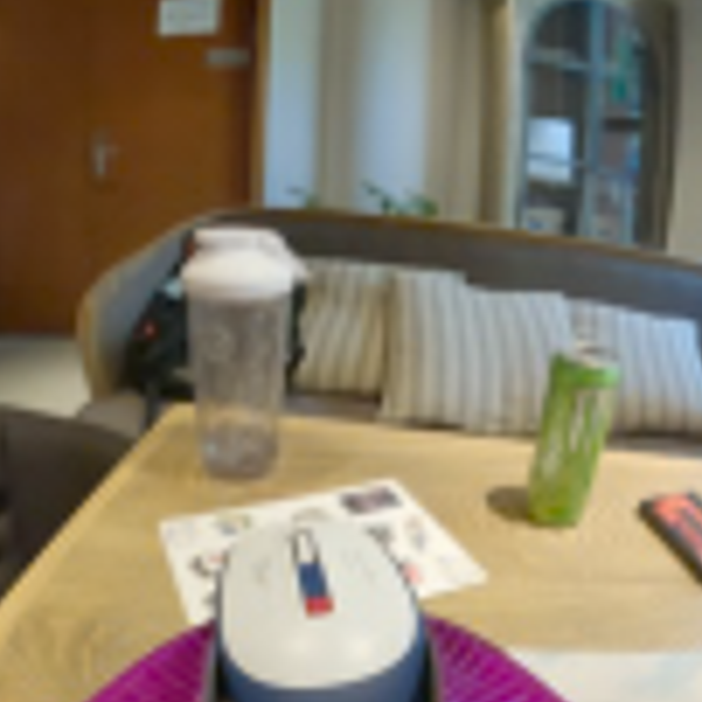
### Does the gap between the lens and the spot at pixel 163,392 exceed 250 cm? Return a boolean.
False

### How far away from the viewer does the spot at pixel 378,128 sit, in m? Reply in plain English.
The camera is separated from the spot at pixel 378,128 by 2.811 m.

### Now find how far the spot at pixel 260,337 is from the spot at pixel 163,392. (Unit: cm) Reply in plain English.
Straight-line distance, the spot at pixel 163,392 to the spot at pixel 260,337: 78.2 cm.

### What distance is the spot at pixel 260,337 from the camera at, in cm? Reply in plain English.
Looking through the camera, the spot at pixel 260,337 is about 50.2 cm away.

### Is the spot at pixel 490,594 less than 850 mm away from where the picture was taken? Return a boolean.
True

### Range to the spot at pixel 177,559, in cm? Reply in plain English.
The z-distance from the camera to the spot at pixel 177,559 is 43.0 cm.

